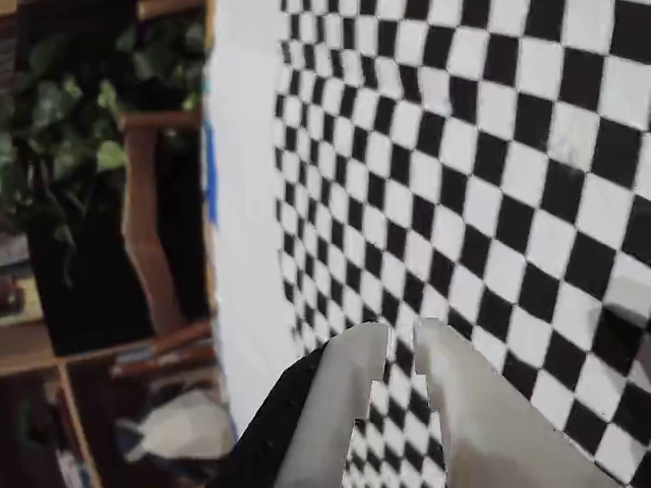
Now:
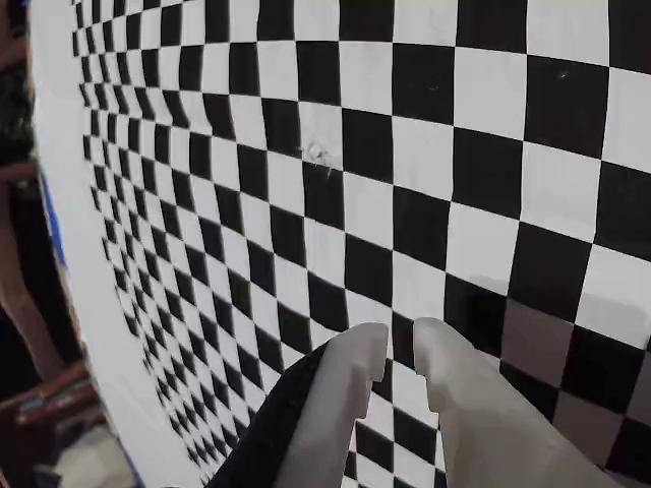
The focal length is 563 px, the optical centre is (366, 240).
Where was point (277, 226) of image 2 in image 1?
[504, 213]
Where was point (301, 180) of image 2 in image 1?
[544, 174]
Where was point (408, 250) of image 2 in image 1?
[635, 254]
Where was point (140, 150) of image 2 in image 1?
[354, 118]
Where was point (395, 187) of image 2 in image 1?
[636, 195]
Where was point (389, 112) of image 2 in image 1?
[643, 128]
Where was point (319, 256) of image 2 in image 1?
[543, 248]
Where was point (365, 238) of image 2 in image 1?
[595, 237]
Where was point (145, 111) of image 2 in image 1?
[369, 80]
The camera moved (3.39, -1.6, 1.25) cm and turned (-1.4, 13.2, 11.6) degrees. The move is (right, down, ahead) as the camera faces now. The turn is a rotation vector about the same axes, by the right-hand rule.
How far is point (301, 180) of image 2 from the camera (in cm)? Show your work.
Same point in image 1: (544, 174)
Lens distortion: too large to triangulate
Estimated depth ≈ 18.6 cm
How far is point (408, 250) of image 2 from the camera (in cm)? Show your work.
Same point in image 1: (635, 254)
Lens distortion: too large to triangulate
Estimated depth ≈ 16.1 cm
